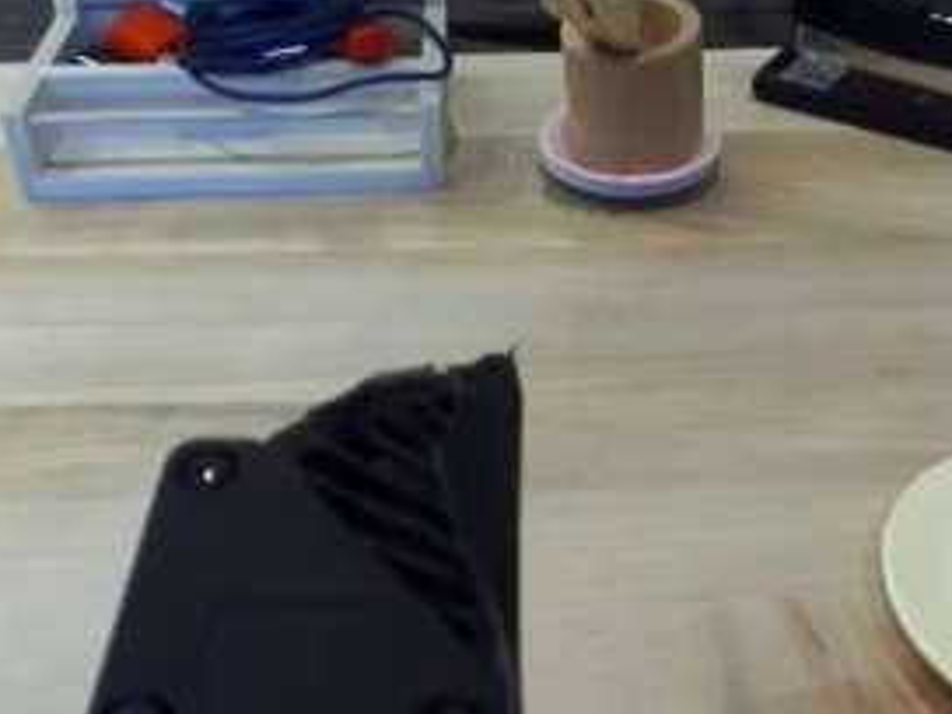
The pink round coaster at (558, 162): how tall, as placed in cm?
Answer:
It's 1.8 cm tall.
